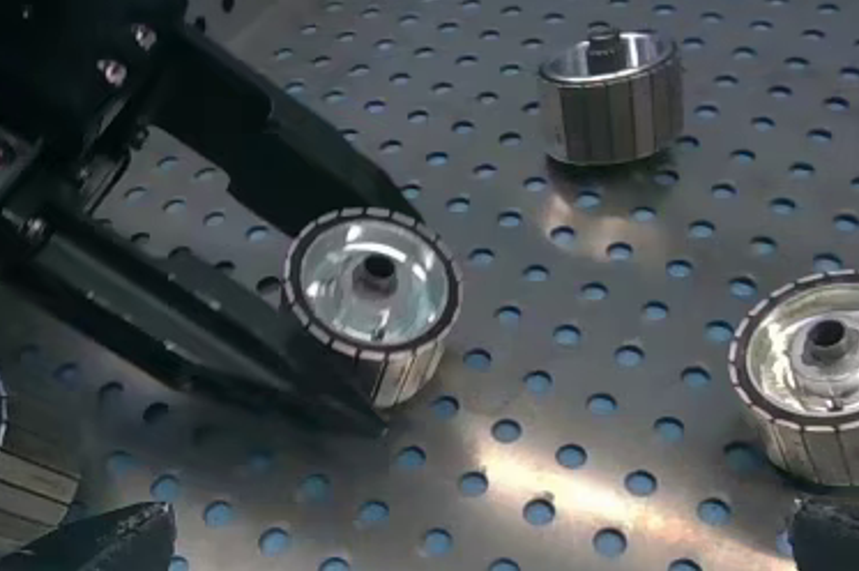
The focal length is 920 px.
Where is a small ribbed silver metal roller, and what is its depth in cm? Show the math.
Location: (837, 358)
Edge pixels: (825, 485), (844, 269)
Apparent size = √((844 - 825)² + (485 - 269)²) = 217 px
Actual size ≈ 4.5 cm
Distance = focal length · actual size / apparent size = 920 · 4.5 / 217 = 19.1 cm
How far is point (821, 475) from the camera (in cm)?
18.5
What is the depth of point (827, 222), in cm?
23.6
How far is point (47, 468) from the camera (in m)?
0.193
